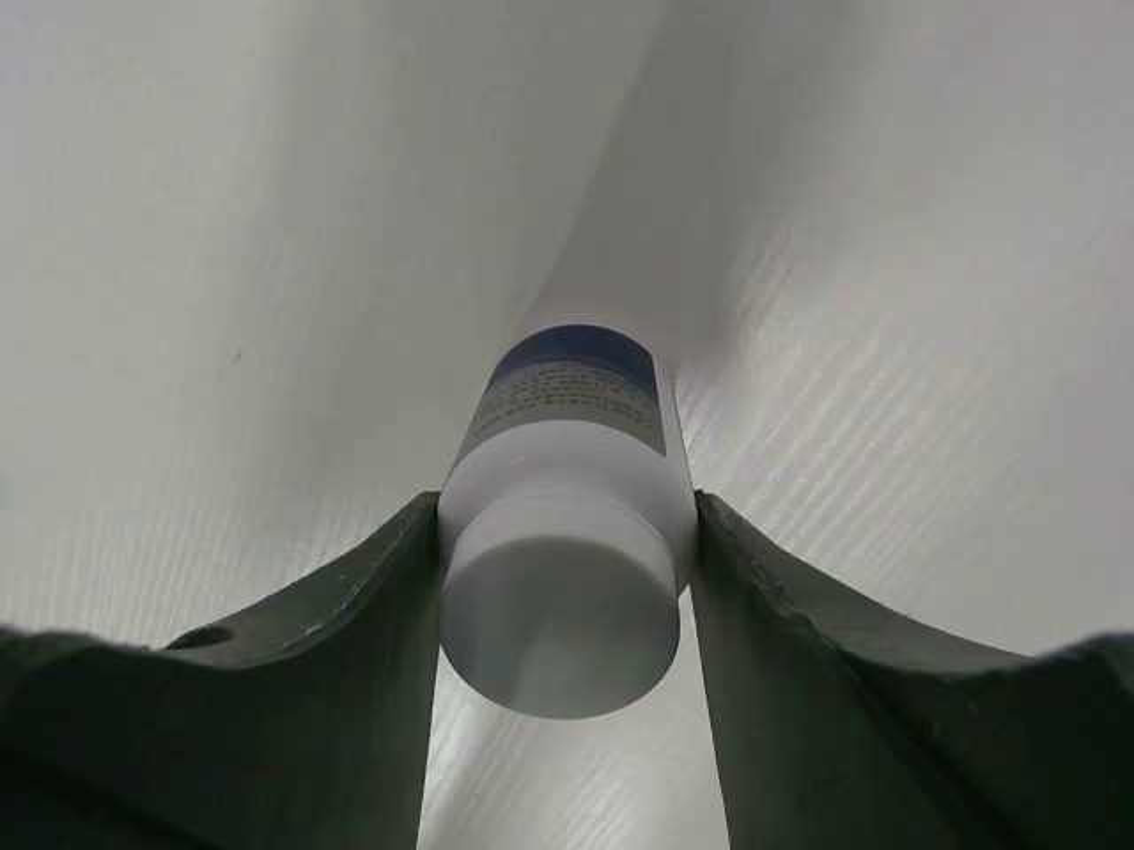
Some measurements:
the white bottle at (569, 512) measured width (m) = 0.046
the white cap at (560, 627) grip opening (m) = 0.037
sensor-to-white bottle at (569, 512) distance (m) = 0.106
